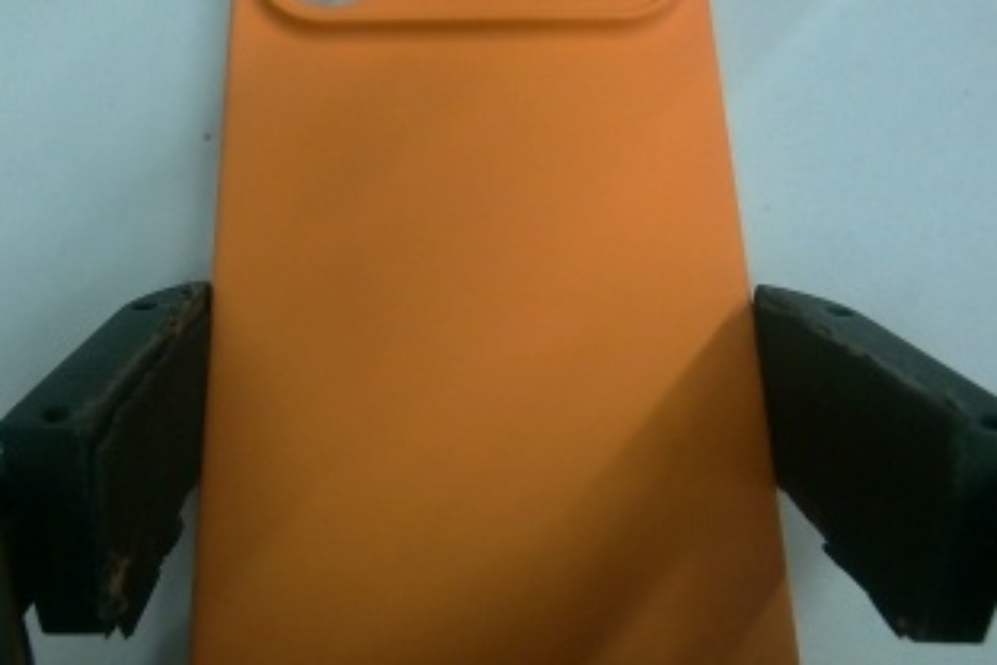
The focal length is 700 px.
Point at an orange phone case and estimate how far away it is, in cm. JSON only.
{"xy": [490, 493], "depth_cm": 8.0}
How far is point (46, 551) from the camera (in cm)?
6.0
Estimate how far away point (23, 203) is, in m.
0.11
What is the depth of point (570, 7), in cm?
9.5
